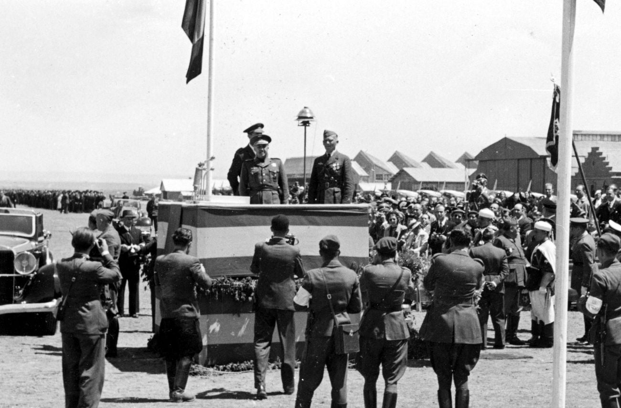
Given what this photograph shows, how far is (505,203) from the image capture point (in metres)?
24.0

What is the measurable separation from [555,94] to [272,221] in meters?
3.15

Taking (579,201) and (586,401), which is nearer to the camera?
(586,401)

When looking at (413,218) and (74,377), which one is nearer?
(74,377)

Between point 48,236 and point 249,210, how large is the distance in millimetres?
5875

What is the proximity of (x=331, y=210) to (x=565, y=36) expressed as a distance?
14.8ft

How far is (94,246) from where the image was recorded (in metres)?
8.92

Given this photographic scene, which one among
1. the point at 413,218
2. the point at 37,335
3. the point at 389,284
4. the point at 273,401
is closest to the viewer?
the point at 389,284

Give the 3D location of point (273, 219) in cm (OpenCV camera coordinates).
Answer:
(-39, 16, 876)

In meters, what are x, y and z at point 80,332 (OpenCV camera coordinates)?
(-2.02, 1.13, 7.26)

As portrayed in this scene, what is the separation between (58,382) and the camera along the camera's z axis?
9.29 meters

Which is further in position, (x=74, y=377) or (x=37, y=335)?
(x=37, y=335)

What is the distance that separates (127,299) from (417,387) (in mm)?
9665

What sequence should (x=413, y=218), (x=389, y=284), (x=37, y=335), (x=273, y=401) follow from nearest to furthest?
(x=389, y=284), (x=273, y=401), (x=37, y=335), (x=413, y=218)

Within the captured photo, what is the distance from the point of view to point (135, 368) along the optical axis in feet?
33.8

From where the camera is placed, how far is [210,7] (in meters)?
13.4

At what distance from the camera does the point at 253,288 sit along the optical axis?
9750 mm

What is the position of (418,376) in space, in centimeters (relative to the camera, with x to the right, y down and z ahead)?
(128, 206, 984)

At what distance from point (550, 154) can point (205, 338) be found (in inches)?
181

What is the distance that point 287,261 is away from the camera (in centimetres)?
876

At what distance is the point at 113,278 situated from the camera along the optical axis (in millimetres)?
7363

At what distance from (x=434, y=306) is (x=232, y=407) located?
226cm

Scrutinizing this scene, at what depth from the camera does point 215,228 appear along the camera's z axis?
32.1 ft
